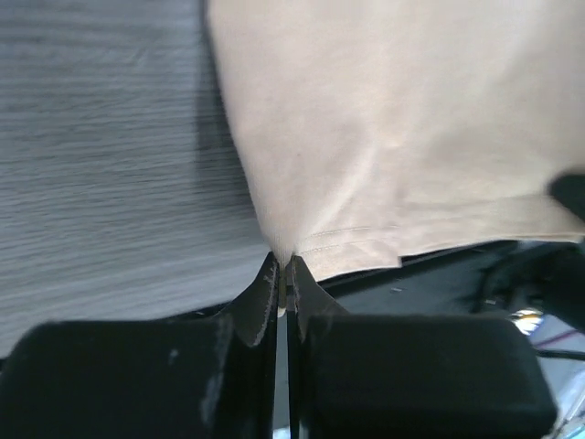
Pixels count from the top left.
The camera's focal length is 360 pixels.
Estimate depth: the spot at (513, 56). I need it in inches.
7.9in
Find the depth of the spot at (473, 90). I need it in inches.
7.8in
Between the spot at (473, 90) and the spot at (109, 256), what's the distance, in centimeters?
20.3cm
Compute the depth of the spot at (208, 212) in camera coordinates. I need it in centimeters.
16.1cm
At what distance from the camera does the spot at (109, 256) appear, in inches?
5.9in
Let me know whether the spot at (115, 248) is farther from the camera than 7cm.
Yes
